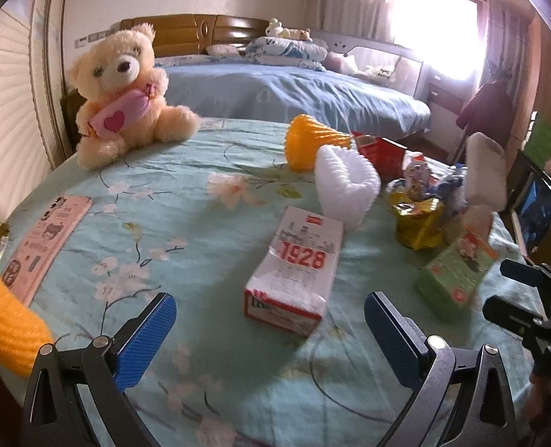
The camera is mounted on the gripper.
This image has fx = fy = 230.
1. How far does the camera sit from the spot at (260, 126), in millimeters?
390
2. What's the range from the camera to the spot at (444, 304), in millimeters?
138
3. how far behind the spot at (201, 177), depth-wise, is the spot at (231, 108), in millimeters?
252
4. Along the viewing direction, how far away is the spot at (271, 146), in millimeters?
329
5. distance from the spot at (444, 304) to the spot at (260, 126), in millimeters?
380
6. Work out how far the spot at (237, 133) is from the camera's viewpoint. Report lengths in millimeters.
356
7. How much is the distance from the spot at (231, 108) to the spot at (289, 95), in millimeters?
141
